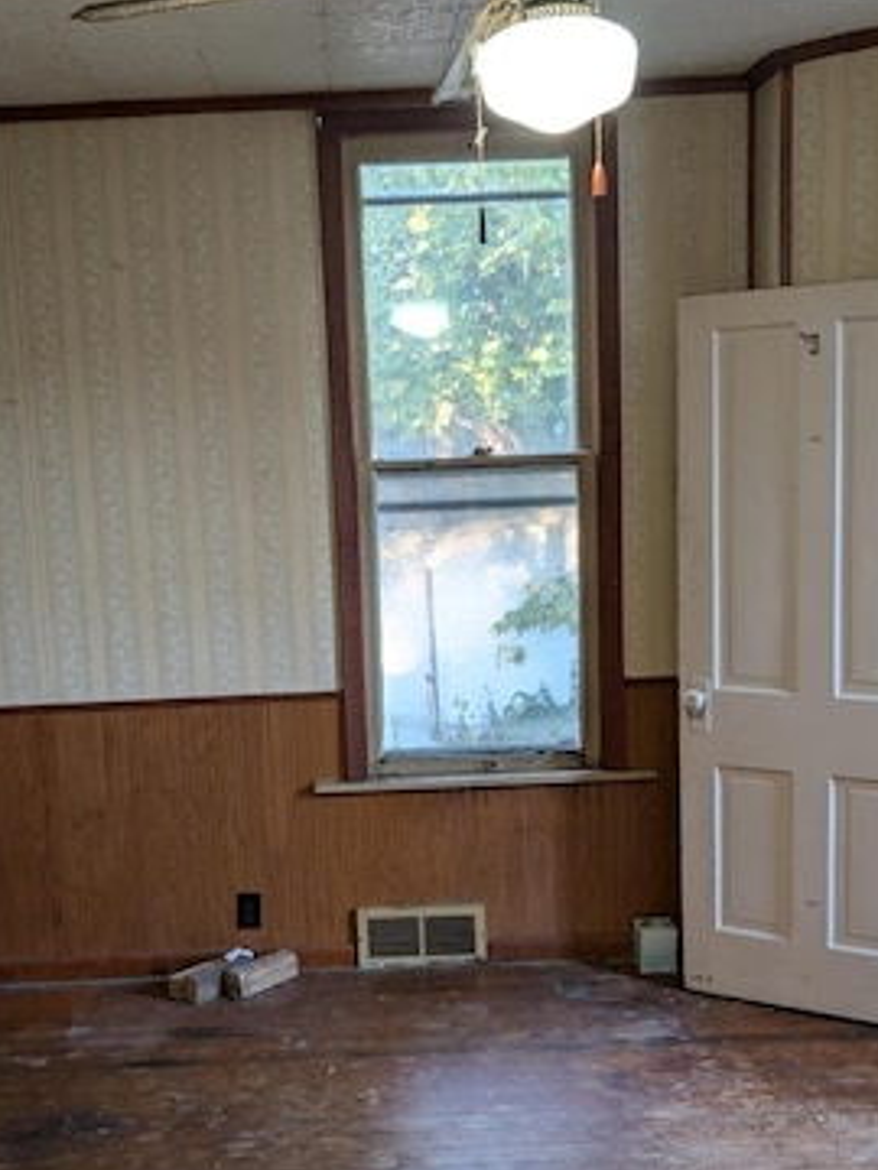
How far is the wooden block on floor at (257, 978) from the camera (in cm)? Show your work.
Opposite edges: (223, 989), (298, 957)
Physical size ≈ 25.2 cm
Size in the image = √((298 - 223)² + (989 - 957)²) = 82 px
Focal length ≈ 1380 px
Depth = focal length × physical size / size in the image = 1380 × 25.2 / 82 = 424.1 cm
